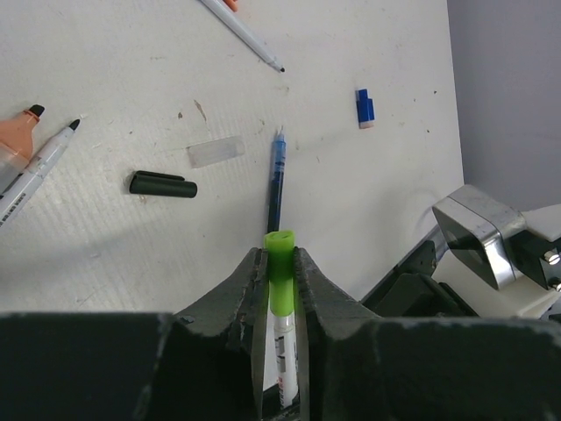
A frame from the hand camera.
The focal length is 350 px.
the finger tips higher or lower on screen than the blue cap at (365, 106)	lower
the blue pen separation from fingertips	14 cm
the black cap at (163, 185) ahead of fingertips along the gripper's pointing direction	6 cm
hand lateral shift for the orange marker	12 cm left
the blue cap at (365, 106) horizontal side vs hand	right
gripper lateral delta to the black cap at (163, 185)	7 cm left
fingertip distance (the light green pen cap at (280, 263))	1 cm
